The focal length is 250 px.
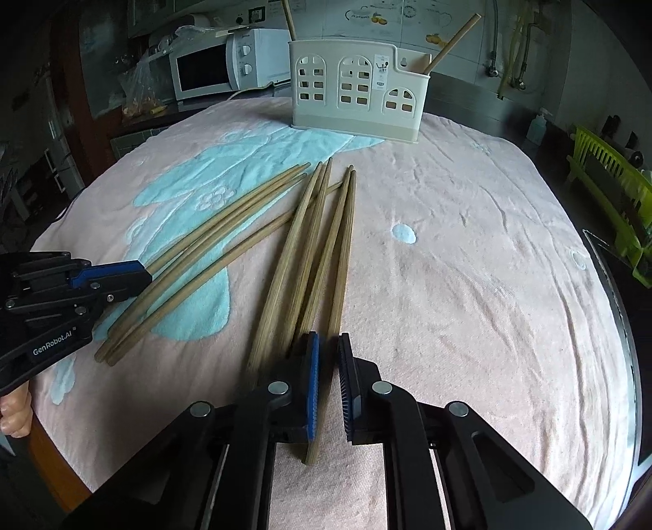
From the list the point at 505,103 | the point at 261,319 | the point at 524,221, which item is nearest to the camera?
the point at 261,319

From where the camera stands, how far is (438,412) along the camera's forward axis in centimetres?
6.2

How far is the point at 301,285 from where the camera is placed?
0.498ft

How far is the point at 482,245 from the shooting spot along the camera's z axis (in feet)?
0.590

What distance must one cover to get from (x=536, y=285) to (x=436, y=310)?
111 mm

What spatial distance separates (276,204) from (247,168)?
83 millimetres

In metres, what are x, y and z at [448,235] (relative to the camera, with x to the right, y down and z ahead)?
(0.100, -0.034, 0.185)

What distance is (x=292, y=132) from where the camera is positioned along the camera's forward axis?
32.3 centimetres

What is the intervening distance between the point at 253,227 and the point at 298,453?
6.22 inches

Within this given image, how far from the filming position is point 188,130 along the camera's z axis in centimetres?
37.0

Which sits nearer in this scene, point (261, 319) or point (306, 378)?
point (306, 378)

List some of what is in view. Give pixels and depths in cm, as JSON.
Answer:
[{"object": "towel", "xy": [469, 265], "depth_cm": 16.6}]

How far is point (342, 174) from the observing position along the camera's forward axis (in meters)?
0.239

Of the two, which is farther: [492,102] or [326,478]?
[492,102]

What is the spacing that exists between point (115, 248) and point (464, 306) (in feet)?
0.962

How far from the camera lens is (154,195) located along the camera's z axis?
0.224 m

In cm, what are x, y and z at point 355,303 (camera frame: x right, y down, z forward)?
(1.8, 1.5, 14.6)

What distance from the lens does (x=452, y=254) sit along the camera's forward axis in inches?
6.78
